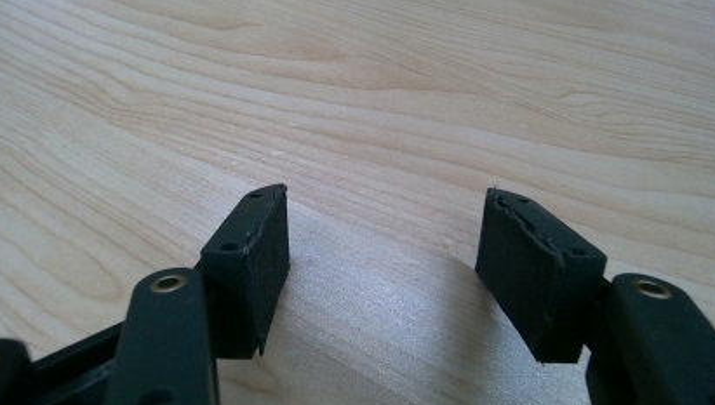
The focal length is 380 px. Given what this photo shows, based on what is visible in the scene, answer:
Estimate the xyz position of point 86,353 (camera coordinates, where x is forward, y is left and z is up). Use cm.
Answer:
(6.1, 4.4, -2.5)

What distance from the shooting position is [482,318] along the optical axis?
0.101m

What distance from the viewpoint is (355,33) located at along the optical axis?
0.183 meters

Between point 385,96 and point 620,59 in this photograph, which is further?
point 620,59

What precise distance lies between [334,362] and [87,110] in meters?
0.128

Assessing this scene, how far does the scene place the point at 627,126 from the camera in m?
0.155

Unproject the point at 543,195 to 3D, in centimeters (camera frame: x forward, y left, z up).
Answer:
(12.9, -6.3, 0.2)

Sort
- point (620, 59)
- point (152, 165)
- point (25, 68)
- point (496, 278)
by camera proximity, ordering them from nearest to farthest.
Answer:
1. point (496, 278)
2. point (152, 165)
3. point (25, 68)
4. point (620, 59)

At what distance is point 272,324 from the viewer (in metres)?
0.097

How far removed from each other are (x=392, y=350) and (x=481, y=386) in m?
0.023

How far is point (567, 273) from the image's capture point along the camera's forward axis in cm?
6.5

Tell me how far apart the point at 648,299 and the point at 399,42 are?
0.153 m

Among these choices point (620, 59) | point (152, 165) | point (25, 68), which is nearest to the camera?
point (152, 165)

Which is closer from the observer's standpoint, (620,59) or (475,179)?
(475,179)

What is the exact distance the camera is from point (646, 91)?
0.171 metres

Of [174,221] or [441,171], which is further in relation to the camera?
[441,171]

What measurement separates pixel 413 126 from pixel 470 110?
27mm

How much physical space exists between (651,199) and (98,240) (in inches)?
7.04

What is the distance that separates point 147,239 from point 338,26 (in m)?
0.134

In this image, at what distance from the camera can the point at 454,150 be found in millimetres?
139

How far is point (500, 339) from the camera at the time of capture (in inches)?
3.86

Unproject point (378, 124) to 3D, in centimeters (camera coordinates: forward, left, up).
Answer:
(14.5, -0.8, 3.0)

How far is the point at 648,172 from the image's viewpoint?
0.139 metres
